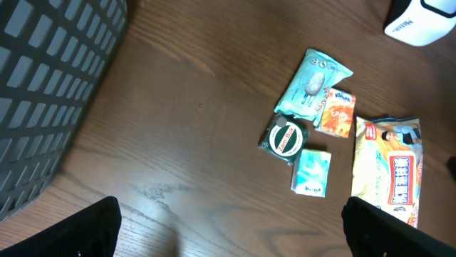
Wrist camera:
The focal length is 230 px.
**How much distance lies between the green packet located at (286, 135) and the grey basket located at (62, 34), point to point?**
Approximately 31.3cm.

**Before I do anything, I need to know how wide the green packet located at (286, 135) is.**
Approximately 6.7cm.

